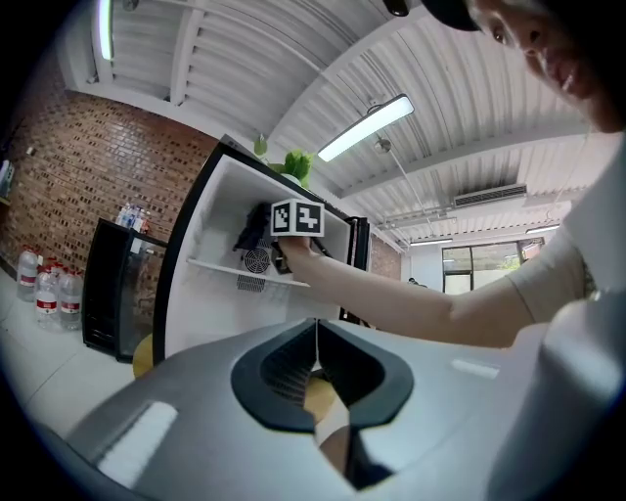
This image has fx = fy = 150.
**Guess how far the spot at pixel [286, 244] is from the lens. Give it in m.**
Close to 0.306 m.

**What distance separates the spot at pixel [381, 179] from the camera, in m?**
Maybe 2.231 m.

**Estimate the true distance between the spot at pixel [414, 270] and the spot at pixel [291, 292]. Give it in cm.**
The distance is about 449.3 cm.

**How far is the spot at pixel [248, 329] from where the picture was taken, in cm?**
About 40.8 cm from the camera.

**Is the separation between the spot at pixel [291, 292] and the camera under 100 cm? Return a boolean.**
True

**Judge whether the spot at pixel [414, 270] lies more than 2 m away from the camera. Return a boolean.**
True

